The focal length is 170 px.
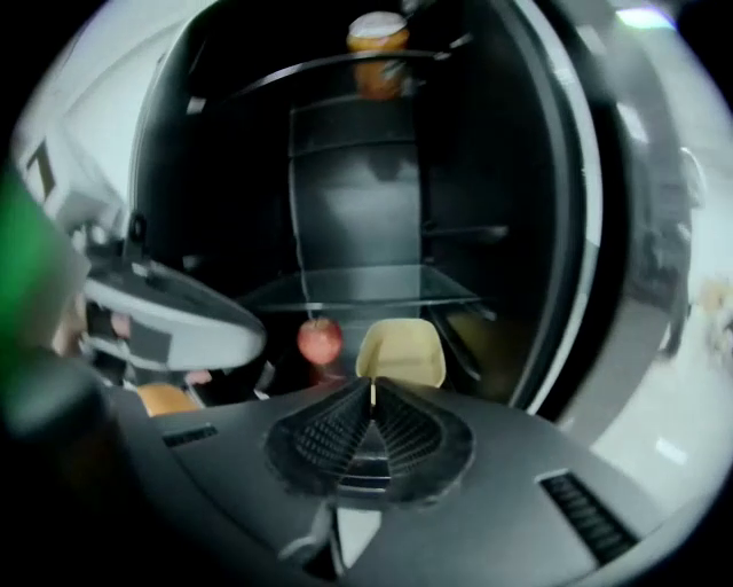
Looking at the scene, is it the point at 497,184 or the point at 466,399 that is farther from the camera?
the point at 497,184

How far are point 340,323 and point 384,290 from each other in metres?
0.137

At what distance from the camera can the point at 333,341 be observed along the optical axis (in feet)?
0.922

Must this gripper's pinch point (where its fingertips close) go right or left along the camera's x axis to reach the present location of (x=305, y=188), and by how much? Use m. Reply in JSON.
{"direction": "left", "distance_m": 0.135}

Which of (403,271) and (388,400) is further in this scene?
(403,271)

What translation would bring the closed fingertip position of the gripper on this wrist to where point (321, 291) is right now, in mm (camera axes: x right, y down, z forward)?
(-106, -53, 285)

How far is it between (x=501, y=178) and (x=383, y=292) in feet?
1.013

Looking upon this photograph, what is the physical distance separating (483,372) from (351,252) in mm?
321

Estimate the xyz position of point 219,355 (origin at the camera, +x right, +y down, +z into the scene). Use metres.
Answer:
(-0.089, 0.038, 0.079)

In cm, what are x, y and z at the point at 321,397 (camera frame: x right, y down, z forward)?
(-2.3, 5.1, 7.4)

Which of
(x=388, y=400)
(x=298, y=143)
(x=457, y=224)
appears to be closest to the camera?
(x=388, y=400)

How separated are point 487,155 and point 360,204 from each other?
10.80 inches

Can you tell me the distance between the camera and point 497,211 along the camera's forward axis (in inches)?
4.18

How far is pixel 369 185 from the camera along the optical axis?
0.323 metres

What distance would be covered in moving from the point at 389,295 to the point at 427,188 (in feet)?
0.758

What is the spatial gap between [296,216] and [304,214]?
0.066ft

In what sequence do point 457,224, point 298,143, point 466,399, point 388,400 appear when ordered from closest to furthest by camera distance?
1. point 466,399
2. point 388,400
3. point 457,224
4. point 298,143

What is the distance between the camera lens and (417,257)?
0.360 m

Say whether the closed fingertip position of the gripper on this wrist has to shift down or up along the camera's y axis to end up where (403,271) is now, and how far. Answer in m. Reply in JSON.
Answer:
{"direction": "up", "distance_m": 0.098}

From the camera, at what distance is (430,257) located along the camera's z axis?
0.324 m

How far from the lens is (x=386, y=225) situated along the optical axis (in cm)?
34.7

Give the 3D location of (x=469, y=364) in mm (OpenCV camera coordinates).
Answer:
(108, 79, 165)

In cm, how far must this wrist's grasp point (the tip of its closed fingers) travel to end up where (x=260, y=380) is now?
23.8

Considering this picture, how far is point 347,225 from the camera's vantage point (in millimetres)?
354

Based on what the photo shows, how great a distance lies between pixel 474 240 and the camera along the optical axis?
0.142 m

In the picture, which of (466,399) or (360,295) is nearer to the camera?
(466,399)

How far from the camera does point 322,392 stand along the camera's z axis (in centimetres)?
8.0
